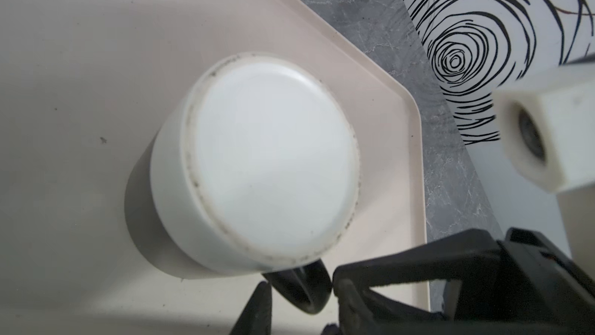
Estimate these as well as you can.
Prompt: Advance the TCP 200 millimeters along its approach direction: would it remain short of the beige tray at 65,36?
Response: No.

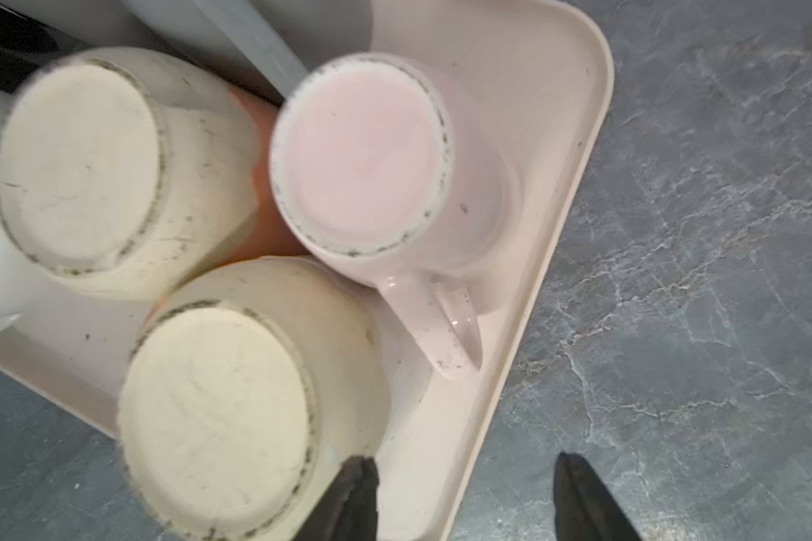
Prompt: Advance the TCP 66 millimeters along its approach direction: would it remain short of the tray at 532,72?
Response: Yes.

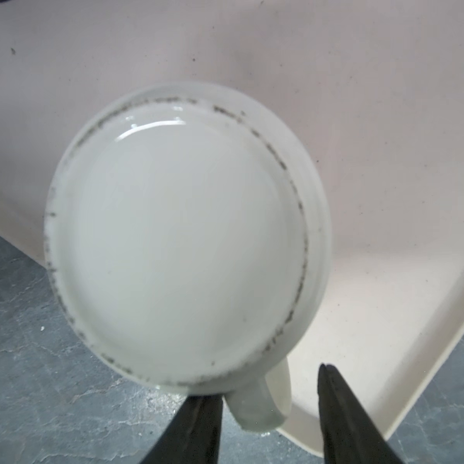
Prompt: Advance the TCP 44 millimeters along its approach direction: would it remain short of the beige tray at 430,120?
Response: Yes.

